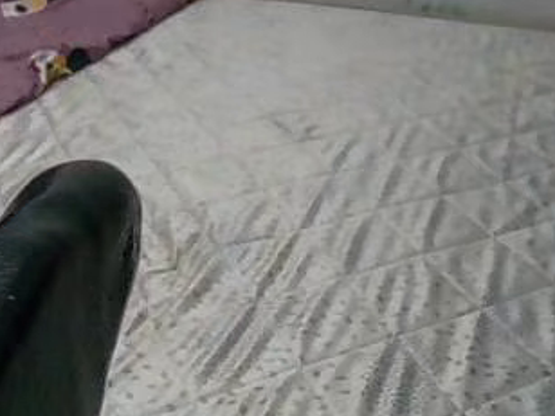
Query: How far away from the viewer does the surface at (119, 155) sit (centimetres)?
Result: 98.6cm
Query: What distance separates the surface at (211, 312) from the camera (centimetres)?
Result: 71.4cm
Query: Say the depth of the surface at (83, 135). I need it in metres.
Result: 1.035m
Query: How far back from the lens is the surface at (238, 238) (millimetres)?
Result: 816mm
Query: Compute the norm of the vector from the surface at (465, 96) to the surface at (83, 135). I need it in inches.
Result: 22.7in
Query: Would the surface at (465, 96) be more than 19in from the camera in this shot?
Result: Yep
